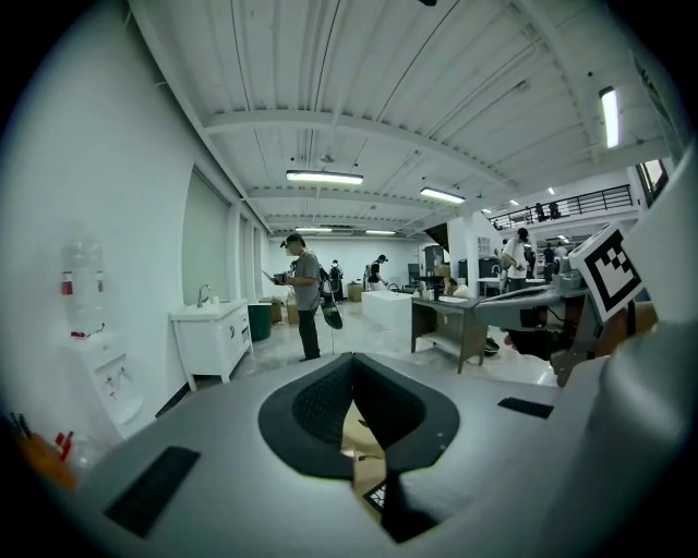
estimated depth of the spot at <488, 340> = 188.6 centimetres.
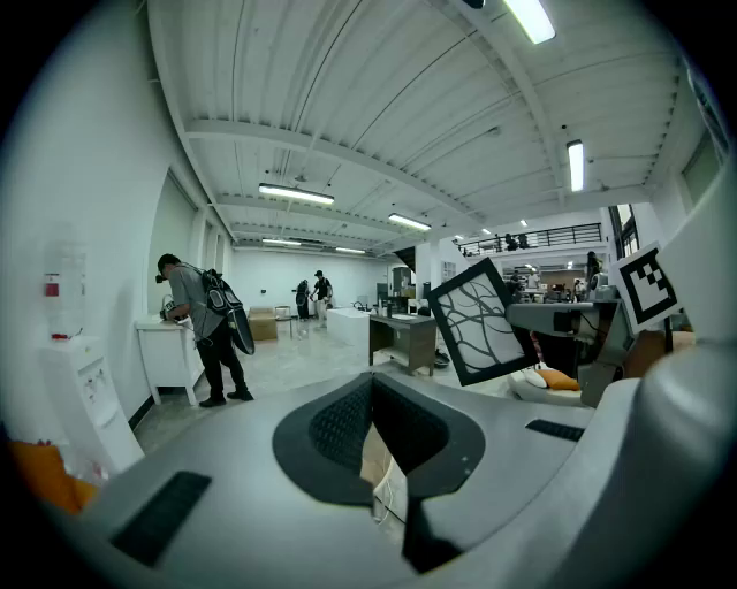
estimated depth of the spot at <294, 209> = 329.9 centimetres.
